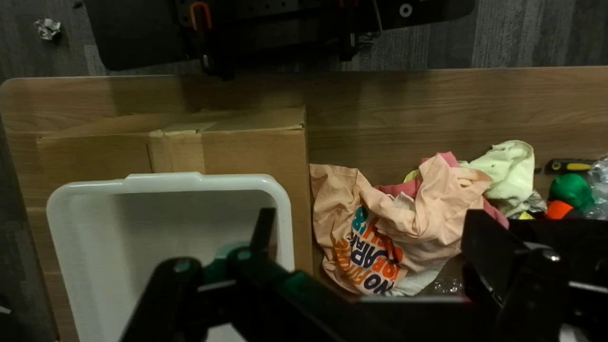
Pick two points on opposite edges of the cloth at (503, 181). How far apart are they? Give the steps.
Physical size ≈ 12.2 cm
Endpoints: (484, 195), (534, 160)
Apparent size = √((534 - 484)² + (195 - 160)²) = 61 px
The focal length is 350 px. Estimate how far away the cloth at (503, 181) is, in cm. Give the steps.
Depth = focal length × physical size / apparent size = 350 × 12.2 / 61 = 70.0 cm
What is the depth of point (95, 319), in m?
0.442
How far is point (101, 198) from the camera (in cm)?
43.8
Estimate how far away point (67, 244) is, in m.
0.383
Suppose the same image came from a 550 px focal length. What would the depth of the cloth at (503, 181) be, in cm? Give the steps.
Depth = focal length × physical size / apparent size = 550 × 12.2 / 61 = 110.0 cm
